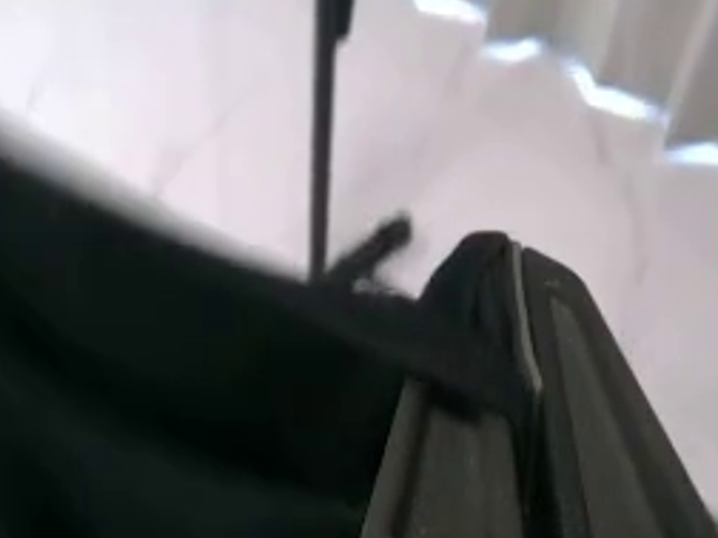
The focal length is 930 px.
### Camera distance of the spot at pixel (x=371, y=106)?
It's 163.3 centimeters away.

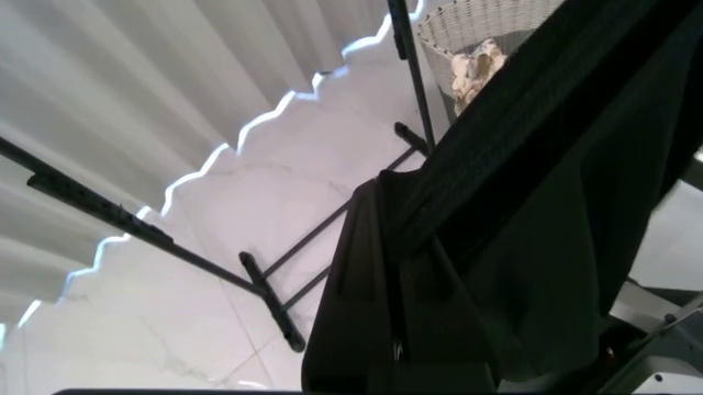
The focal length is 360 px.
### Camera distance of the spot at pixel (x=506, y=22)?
It's 94.1 centimeters away.

